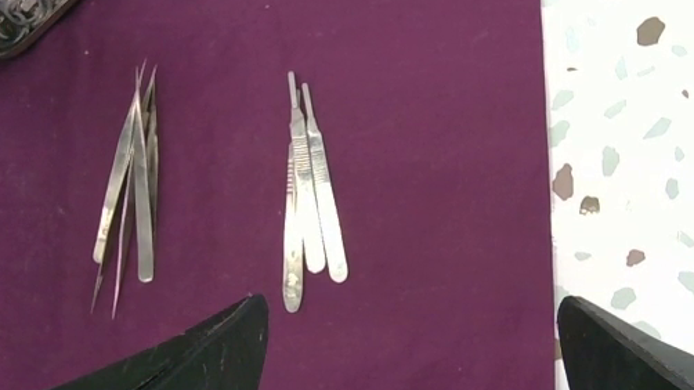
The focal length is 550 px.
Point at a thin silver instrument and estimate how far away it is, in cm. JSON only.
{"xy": [331, 230], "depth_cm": 32.2}
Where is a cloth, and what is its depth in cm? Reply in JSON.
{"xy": [408, 387], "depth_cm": 30.6}
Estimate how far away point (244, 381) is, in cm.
12.8
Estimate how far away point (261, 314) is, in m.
0.14
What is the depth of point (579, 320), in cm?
13.1
